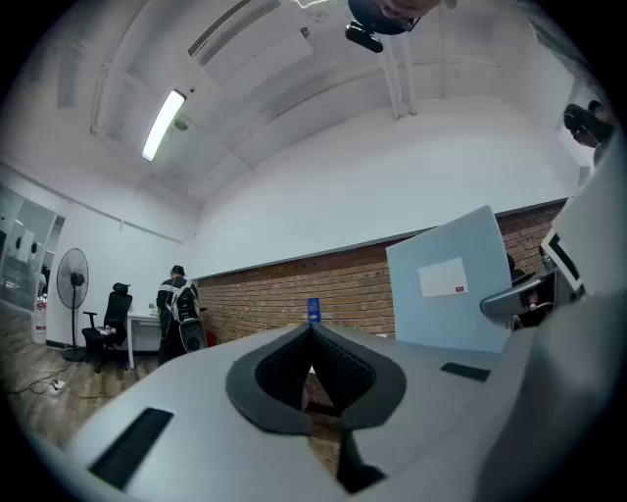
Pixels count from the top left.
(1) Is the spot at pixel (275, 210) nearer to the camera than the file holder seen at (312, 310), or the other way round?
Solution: The file holder seen at (312, 310).
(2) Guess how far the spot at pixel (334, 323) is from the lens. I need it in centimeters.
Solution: 111 cm.
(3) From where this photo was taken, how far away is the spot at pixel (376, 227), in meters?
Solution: 1.02 m.
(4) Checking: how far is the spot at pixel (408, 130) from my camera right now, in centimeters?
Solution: 107 cm.
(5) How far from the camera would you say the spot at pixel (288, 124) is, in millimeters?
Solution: 1580 mm.
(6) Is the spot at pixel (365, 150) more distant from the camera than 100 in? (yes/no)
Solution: No.
